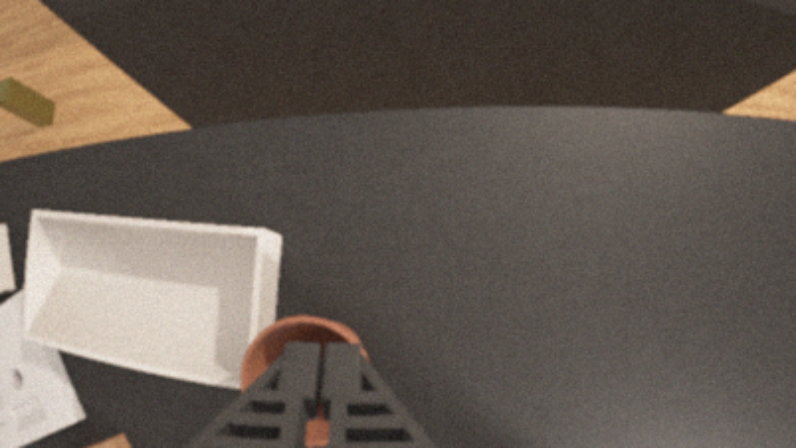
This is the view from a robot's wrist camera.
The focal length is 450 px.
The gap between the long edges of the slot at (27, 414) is 2.6 cm.
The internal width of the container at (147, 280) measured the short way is 10.6 cm.
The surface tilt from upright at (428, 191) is 90 degrees.
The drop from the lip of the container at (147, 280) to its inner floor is 4.4 cm.
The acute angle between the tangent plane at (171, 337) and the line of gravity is 90 degrees.
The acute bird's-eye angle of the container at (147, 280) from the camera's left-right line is 4 degrees.
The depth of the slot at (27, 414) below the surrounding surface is 0.6 cm.
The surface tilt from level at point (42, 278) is 90 degrees.
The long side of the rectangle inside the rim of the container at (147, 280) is 21.9 cm.
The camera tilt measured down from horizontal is 82 degrees.
